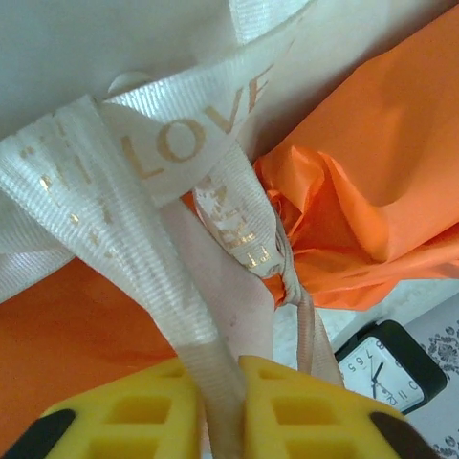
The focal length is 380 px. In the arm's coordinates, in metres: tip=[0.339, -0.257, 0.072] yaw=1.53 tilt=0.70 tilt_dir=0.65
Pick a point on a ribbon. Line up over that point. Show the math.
Ribbon: pixel (110, 220)
Going straight down, the gripper lands at: (140, 214)
Gap right in the image ~ -0.011 m
Gap up in the image ~ 0.047 m
Image right, in the arm's axes = (cos(yaw), sin(yaw)) = (cos(1.53), sin(1.53)) = (0.041, 0.999)
Image up, in the arm's axes = (-sin(yaw), cos(yaw)) = (-0.999, 0.041)
Move = gap right * image right + gap up * image up = -0.011 * (0.041, 0.999) + 0.047 * (-0.999, 0.041) = (-0.047, -0.009) m
New position = tip + move = (0.339, -0.257) + (-0.047, -0.009) = (0.292, -0.266) m
Length of the move = sqrt((-0.047)**2 + (-0.009)**2) = 0.048 m
Lined up to begin with (within 0.02 m)? 0.048 >= 0.02, so no
